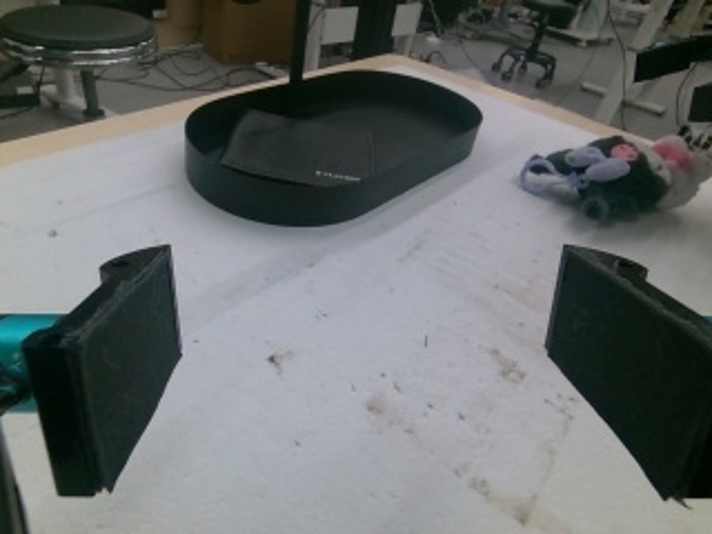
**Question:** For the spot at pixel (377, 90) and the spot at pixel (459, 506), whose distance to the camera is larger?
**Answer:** the spot at pixel (377, 90)

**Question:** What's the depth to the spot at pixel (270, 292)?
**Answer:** 260 millimeters

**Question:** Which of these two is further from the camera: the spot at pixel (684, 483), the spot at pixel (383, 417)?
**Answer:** the spot at pixel (383, 417)

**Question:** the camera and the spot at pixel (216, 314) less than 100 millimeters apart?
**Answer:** no

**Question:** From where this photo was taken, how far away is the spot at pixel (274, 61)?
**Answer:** 2653 millimeters

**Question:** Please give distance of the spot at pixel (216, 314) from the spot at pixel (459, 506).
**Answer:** 139 millimeters

